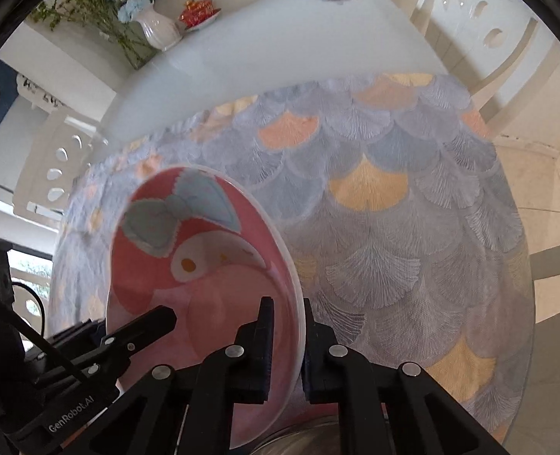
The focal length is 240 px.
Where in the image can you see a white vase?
(159, 29)

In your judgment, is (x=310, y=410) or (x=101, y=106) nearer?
(x=310, y=410)

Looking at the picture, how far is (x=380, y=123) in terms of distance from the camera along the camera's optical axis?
0.173 m

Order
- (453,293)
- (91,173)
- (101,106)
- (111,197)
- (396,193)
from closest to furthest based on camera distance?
(453,293) < (396,193) < (111,197) < (91,173) < (101,106)

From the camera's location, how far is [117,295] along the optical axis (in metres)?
0.130

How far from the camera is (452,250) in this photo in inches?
4.85

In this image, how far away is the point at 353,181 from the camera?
0.540ft

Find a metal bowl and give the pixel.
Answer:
(300, 449)

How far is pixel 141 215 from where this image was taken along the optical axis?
5.29 inches

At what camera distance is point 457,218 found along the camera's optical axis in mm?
128

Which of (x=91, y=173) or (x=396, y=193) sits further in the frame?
(x=91, y=173)

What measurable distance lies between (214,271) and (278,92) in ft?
0.639

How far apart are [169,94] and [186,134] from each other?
16.1 cm

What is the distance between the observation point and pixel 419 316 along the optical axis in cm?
11.9

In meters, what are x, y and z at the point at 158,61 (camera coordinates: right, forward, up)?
(-0.329, 0.470, 0.465)

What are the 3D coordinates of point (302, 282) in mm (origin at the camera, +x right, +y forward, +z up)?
(15, 153, -36)

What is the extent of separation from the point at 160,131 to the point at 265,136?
0.187 m

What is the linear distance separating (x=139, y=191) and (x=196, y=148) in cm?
13.4

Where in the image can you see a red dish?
(198, 10)

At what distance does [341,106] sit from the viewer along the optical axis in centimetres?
19.2
